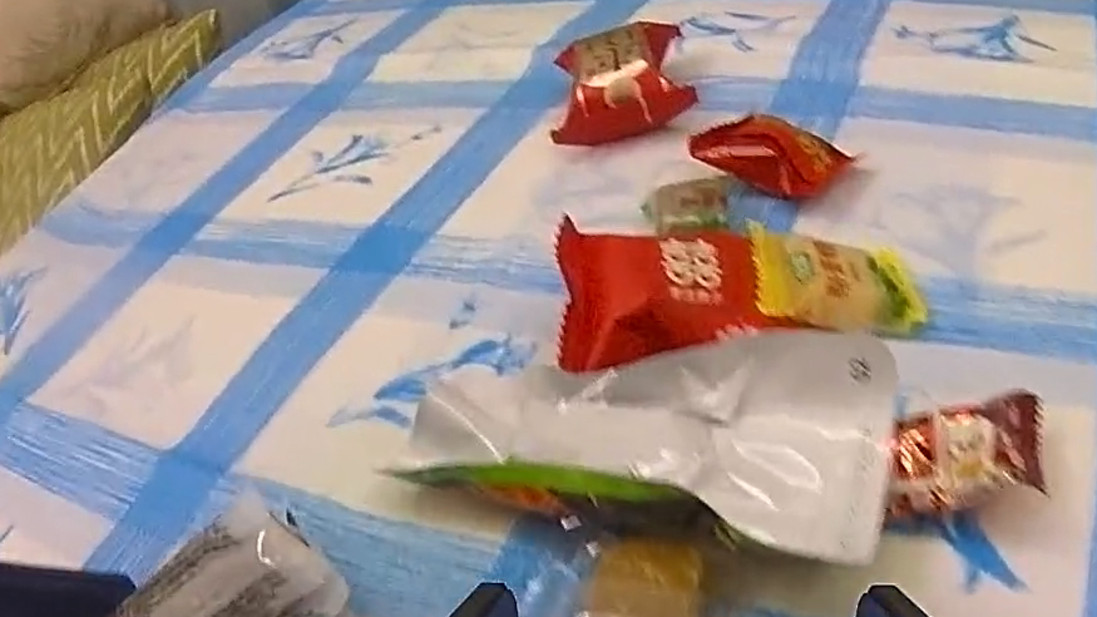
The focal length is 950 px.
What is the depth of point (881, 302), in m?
0.229
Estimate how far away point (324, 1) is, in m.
0.530
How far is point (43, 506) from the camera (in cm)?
23.1
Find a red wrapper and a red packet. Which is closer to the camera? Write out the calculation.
Red wrapper: at (954, 454), depth ≈ 17.6 cm
Red packet: at (760, 148), depth ≈ 28.0 cm
Compare the depths: 17.6 < 28.0
Answer: red wrapper
